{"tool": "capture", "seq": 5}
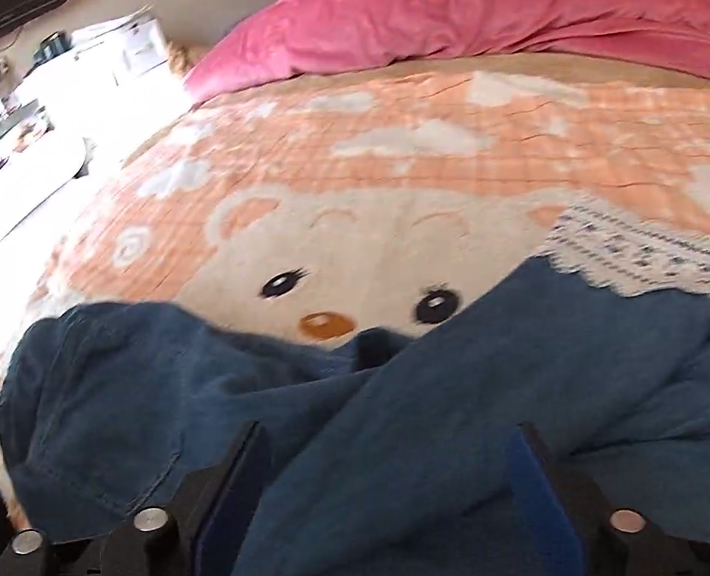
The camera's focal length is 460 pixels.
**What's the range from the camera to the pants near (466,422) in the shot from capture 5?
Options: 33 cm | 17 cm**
17 cm

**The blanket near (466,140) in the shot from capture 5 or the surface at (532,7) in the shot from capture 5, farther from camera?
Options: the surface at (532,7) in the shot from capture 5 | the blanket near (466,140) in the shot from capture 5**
the surface at (532,7) in the shot from capture 5

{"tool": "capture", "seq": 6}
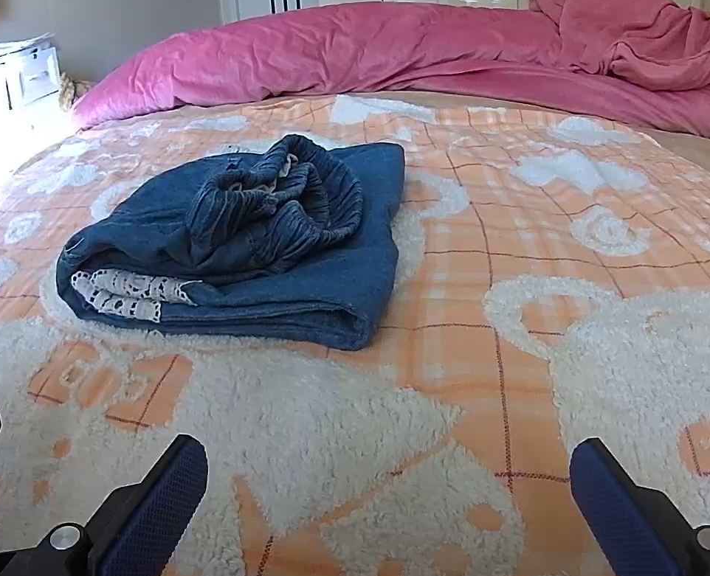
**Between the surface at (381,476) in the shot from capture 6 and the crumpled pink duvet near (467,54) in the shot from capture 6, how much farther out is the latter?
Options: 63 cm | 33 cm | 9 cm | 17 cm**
63 cm

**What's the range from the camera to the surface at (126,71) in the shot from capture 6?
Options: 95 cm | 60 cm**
95 cm

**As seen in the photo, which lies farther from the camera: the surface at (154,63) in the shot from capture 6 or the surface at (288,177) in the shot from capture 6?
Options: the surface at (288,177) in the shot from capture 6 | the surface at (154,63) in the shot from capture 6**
the surface at (154,63) in the shot from capture 6

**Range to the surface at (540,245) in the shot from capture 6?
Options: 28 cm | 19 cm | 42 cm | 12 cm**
28 cm

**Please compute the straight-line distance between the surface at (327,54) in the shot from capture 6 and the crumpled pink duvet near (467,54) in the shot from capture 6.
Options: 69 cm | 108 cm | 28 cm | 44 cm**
28 cm

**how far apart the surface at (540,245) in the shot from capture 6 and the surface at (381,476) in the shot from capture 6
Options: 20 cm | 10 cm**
20 cm

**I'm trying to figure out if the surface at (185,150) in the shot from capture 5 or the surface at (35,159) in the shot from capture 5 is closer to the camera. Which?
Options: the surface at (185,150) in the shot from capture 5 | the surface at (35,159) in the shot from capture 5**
the surface at (185,150) in the shot from capture 5

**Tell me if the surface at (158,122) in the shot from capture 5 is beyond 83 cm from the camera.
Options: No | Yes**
Yes

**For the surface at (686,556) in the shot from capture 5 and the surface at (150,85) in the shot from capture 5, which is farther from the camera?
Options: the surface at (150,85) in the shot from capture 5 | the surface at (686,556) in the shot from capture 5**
the surface at (150,85) in the shot from capture 5

